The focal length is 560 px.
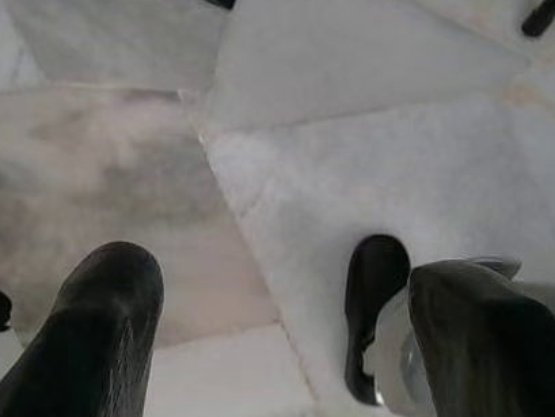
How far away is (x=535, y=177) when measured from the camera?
0.638m

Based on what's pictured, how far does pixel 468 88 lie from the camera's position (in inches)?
25.24

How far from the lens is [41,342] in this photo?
0.208 feet

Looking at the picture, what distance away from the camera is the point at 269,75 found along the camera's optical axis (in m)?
0.648

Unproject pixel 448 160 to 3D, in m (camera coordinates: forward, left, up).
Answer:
(0.640, -0.192, 0.052)

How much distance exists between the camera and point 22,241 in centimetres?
66.4

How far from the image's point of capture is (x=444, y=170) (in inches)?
25.22

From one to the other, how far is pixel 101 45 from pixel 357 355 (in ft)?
1.537

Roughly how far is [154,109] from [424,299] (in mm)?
597

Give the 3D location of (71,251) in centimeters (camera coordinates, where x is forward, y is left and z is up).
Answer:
(66.0, 25.4, -5.4)

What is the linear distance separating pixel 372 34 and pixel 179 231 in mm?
316

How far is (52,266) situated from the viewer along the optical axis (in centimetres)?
66.1

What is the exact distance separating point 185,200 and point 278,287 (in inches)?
5.95

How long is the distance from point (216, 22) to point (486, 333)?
62.9cm

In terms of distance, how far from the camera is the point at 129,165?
655 millimetres

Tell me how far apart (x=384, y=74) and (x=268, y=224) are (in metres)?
0.216

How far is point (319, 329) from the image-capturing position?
63.9 centimetres

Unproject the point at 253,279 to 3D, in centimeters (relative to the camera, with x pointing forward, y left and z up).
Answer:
(64.5, 3.0, -8.4)
